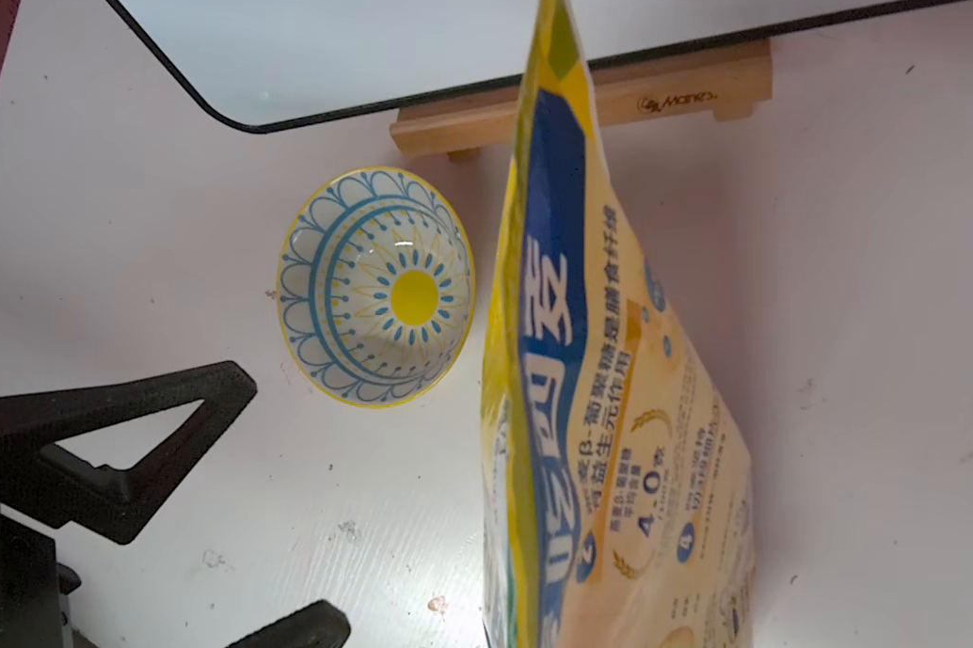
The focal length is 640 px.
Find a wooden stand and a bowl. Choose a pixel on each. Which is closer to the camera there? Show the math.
Wooden stand: pixel (720, 80), depth ≈ 29.0 cm
Bowl: pixel (374, 268), depth ≈ 38.8 cm
Comparison: 29.0 < 38.8
Closer: wooden stand
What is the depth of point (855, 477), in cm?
32.6
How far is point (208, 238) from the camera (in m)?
0.438
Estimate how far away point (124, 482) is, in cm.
22.1
